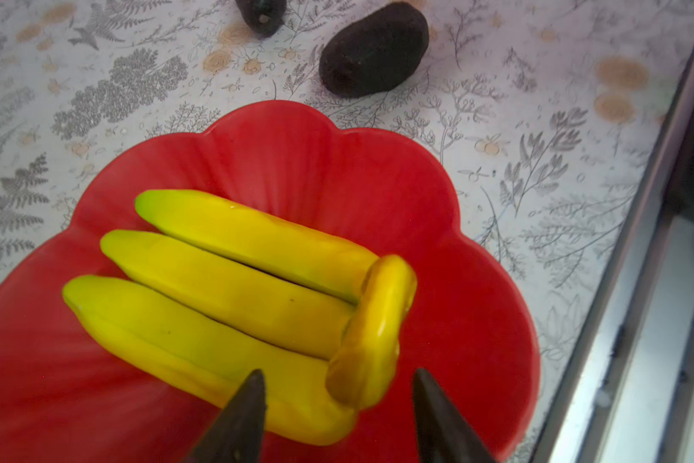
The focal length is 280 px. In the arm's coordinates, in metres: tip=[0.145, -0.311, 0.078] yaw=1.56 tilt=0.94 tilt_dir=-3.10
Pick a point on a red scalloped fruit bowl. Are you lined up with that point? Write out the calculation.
Red scalloped fruit bowl: pixel (57, 402)
Spot straight below the gripper: (355, 372)
Error right in the image ≈ -0.142 m
Error up in the image ≈ -0.012 m
Image right, in the arm's axes = (cos(yaw), sin(yaw)) = (cos(1.56), sin(1.56)) = (0.011, 1.000)
Image up, in the arm's axes = (-sin(yaw), cos(yaw)) = (-1.000, 0.011)
Move = error right × image right + error up × image up = -0.142 × (0.011, 1.000) + (-0.012) × (-1.000, 0.011) = (0.010, -0.142) m
Goal = tip + move = (0.145, -0.311) + (0.010, -0.142) = (0.155, -0.453) m
Distance to move = √(0.010² + (-0.142)²) = 0.142 m
Lined up (within 0.02 m)? 0.142 ≥ 0.02, so no
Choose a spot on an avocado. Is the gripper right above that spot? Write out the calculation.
Avocado: pixel (370, 56)
Spot straight below the gripper: (355, 372)
Error right in the image ≈ 0.017 m
Error up in the image ≈ 0.198 m
Image right, in the arm's axes = (cos(yaw), sin(yaw)) = (cos(1.56), sin(1.56)) = (0.011, 1.000)
Image up, in the arm's axes = (-sin(yaw), cos(yaw)) = (-1.000, 0.011)
Move = error right × image right + error up × image up = 0.017 × (0.011, 1.000) + 0.198 × (-1.000, 0.011) = (-0.198, 0.019) m
Goal = tip + move = (0.145, -0.311) + (-0.198, 0.019) = (-0.053, -0.292) m
Distance to move = √((-0.198)² + 0.019²) = 0.199 m
Lined up (within 0.02 m)? 0.199 ≥ 0.02, so no
